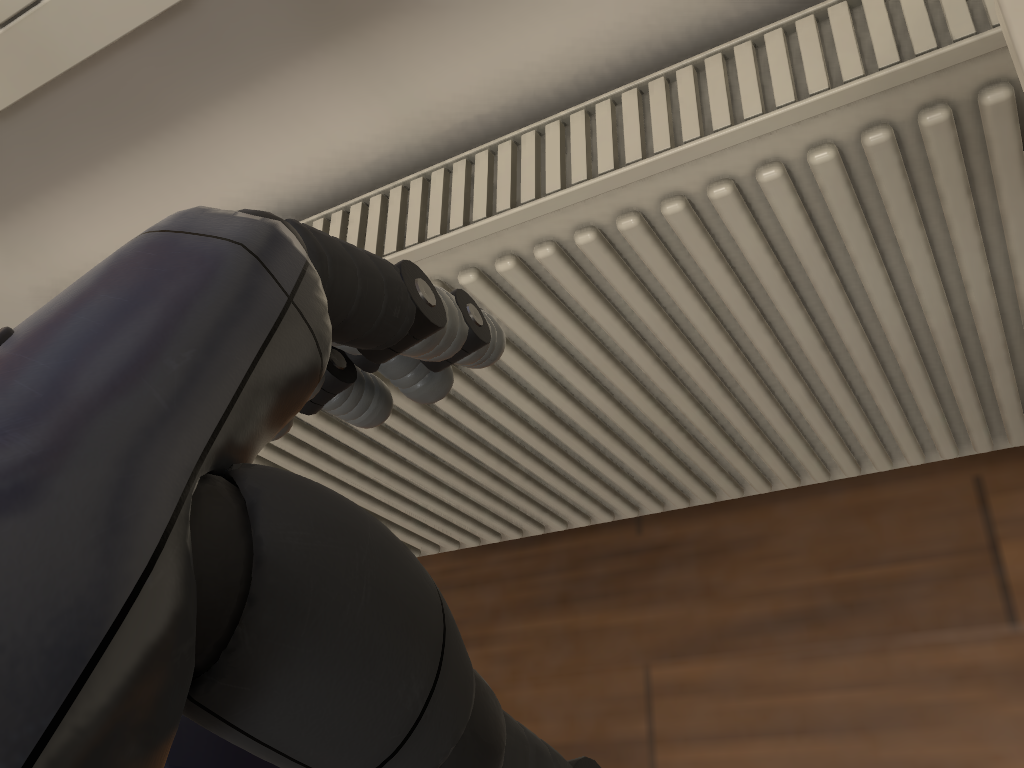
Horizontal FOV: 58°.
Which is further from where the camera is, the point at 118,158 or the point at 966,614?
the point at 966,614

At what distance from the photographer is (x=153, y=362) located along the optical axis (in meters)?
0.099

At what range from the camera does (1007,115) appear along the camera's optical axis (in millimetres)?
539

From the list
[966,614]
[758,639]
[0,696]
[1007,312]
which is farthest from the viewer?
[758,639]

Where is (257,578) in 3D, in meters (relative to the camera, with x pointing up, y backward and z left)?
(-0.020, -0.094, 0.026)

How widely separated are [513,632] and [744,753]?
15.27 inches

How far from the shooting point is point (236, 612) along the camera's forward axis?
0.095 m

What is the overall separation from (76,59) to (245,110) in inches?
6.08

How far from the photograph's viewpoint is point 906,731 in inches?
41.99

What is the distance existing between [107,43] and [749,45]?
396mm

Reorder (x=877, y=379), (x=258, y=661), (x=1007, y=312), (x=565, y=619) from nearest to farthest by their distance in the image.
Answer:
(x=258, y=661)
(x=1007, y=312)
(x=877, y=379)
(x=565, y=619)

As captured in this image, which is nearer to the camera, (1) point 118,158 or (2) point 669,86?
(2) point 669,86

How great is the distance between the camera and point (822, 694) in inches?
44.50

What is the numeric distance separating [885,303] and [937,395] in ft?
0.680

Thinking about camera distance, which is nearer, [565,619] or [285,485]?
[285,485]

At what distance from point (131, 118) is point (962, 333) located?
2.283 feet

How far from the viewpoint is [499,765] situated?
0.124 meters

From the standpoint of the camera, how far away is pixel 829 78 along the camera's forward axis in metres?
0.557

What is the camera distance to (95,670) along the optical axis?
0.075 meters

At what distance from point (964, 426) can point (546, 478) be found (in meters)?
0.436

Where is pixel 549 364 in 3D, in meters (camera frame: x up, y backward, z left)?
(0.017, -0.810, -0.033)

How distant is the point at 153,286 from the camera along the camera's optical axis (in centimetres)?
11.0

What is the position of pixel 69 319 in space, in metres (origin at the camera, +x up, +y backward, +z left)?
(0.007, -0.103, 0.050)
